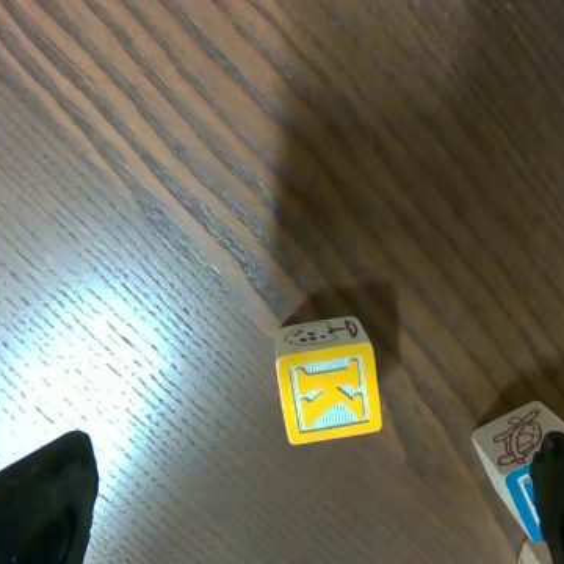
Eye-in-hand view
the wooden cube at 326,365 grasp width	2.9cm
the wooden cube at 326,365 depth (from camera)	15.4cm
measured distance the wooden cube at 326,365 to the white cube at 506,439	7.9cm
